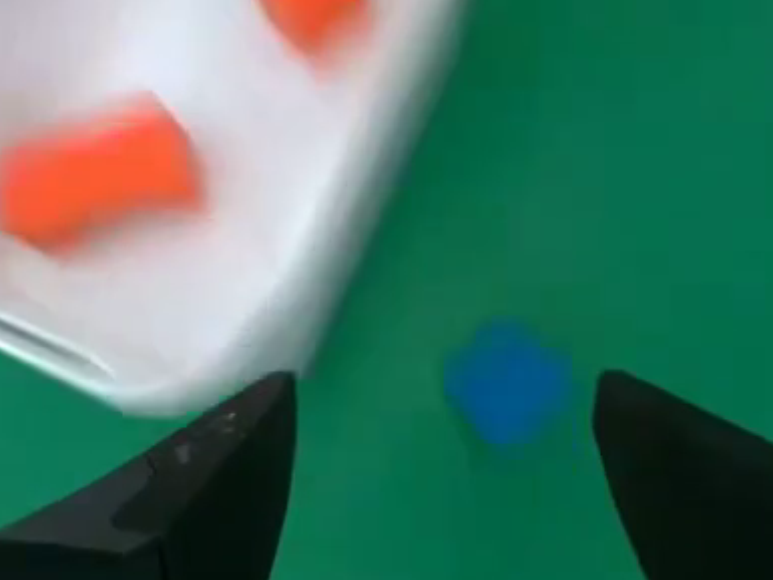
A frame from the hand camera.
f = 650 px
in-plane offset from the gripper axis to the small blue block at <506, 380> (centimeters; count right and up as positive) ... +3.1, -4.6
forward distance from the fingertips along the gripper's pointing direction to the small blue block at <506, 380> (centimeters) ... 10.1
